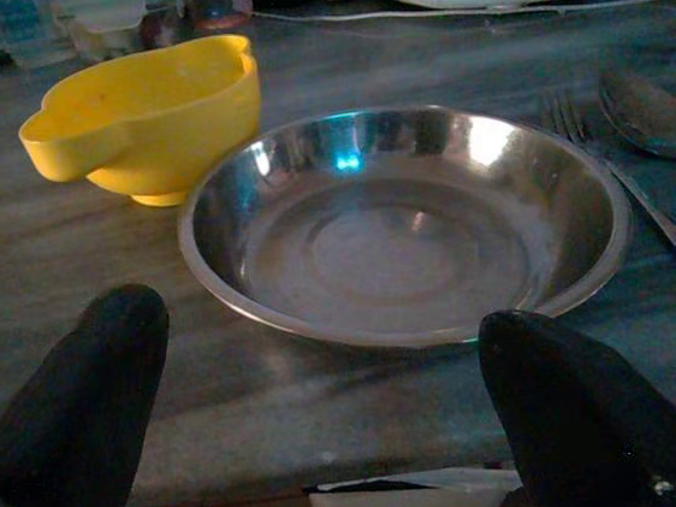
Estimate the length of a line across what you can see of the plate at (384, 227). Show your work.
Physical span ≈ 15.6 cm
Endpoints: (178, 227), (632, 227)
Span in pixels = 632 − 178 = 454 px
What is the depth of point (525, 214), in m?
0.201
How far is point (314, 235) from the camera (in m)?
0.213
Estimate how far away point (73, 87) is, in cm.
24.3
